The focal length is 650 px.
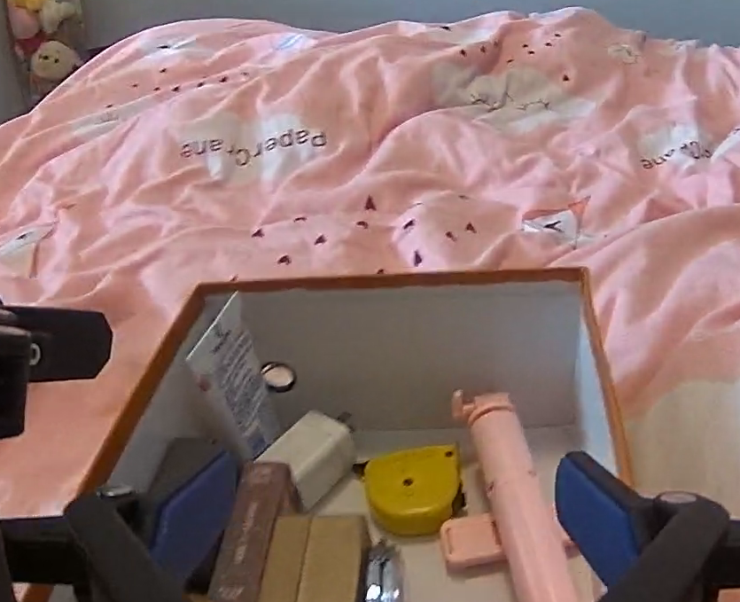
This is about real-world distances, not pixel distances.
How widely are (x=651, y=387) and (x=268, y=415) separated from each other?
21.7 centimetres

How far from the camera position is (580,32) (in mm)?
1002

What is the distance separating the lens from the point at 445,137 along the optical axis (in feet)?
2.395

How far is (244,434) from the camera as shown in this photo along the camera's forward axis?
360 millimetres

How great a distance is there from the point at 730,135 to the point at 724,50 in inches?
21.15

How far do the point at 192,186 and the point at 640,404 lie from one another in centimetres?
52.0

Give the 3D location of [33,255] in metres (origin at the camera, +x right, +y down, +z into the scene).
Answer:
(-0.331, -0.045, 0.595)

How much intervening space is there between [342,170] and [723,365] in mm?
475

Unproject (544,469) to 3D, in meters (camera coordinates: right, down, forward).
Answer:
(0.100, 0.097, 0.365)

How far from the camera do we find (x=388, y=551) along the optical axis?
26.9 cm

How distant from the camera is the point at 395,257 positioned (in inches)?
21.30

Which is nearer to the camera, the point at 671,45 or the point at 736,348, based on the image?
the point at 736,348

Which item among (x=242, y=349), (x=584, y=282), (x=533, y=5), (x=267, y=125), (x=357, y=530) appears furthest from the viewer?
(x=533, y=5)

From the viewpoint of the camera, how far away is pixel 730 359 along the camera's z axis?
305mm

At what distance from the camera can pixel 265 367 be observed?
15.66 inches

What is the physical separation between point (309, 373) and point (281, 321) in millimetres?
41

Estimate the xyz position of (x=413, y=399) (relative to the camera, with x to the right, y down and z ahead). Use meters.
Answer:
(0.026, 0.059, 0.399)

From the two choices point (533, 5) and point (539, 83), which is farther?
point (533, 5)

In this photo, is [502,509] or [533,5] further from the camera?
[533,5]

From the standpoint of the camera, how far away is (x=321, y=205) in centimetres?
62.4

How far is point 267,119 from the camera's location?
756mm

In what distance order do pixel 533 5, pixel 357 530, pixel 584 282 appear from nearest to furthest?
pixel 357 530 < pixel 584 282 < pixel 533 5

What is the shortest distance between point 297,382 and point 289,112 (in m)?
0.448
